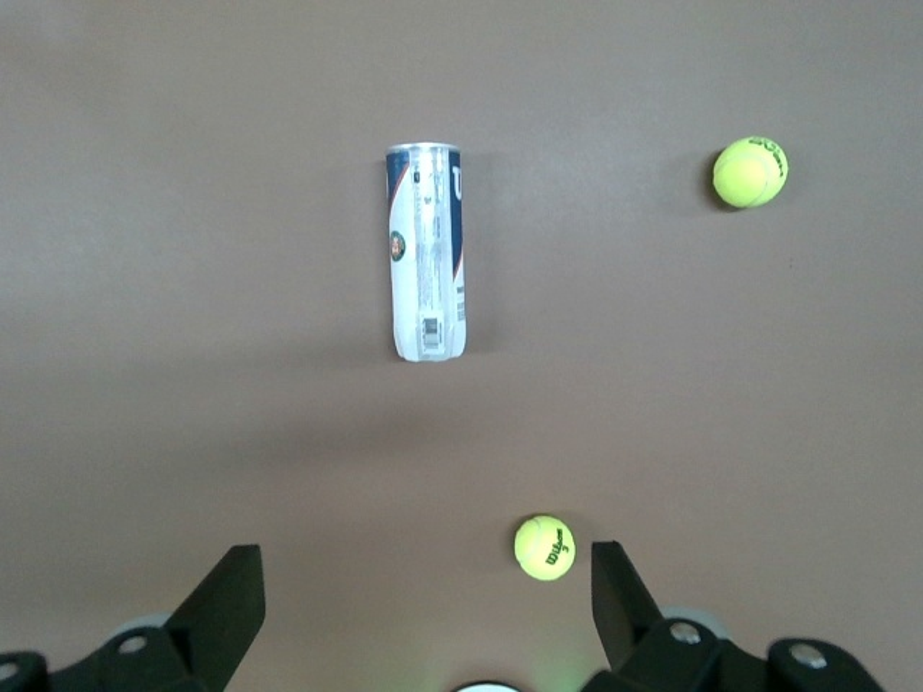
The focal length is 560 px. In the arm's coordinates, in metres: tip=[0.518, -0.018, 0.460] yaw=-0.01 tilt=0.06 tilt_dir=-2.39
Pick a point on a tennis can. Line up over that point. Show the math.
Tennis can: pixel (426, 253)
Where the gripper would land: (469, 336)
Offset right in the picture ≈ -0.038 m
Offset up in the picture ≈ 0.091 m
Picture right, in the arm's axes = (cos(yaw), sin(yaw)) = (cos(-0.01), sin(-0.01)) = (1.000, -0.010)
Picture up, in the arm's axes = (-sin(yaw), cos(yaw)) = (0.010, 1.000)
Move = offset right × picture right + offset up × picture up = -0.038 × (1.000, -0.010) + 0.091 × (0.010, 1.000) = (-0.037, 0.091) m
Target = tip + move = (0.518, -0.018) + (-0.037, 0.091) = (0.481, 0.073) m
Length of the move = √((-0.037)² + 0.091²) = 0.098 m
Lined up before moving (within 0.02 m)? 0.098 ≥ 0.02, so no
